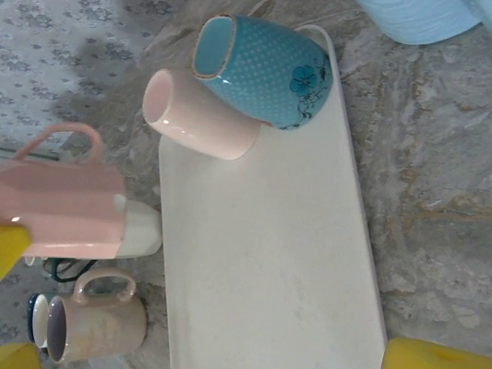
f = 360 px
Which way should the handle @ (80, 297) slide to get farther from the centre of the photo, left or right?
left

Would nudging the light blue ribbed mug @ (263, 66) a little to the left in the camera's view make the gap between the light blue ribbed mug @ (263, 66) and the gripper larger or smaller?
smaller

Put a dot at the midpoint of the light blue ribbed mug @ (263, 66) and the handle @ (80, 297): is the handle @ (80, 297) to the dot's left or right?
left

